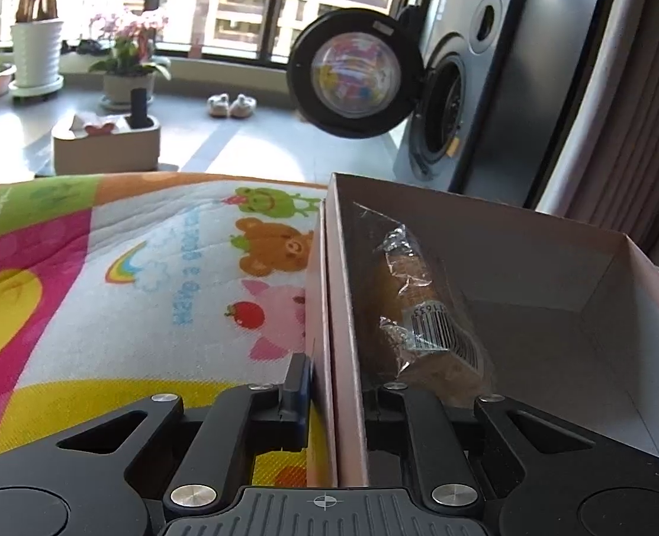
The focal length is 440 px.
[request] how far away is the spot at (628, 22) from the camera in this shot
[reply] 21.0 inches
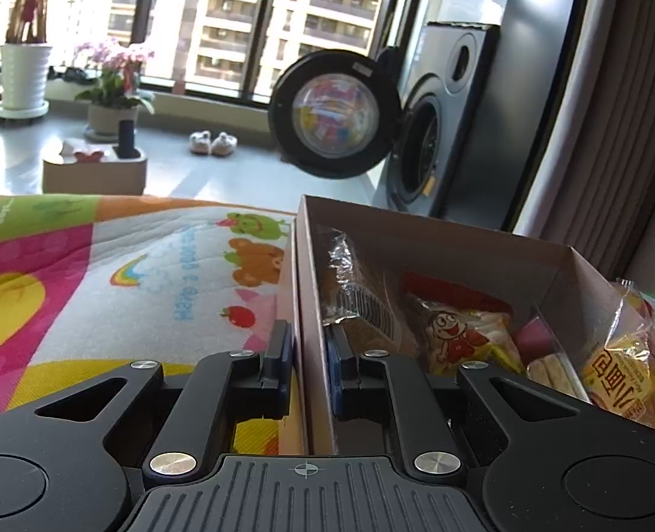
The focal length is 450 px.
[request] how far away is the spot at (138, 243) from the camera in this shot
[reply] 12.9 inches
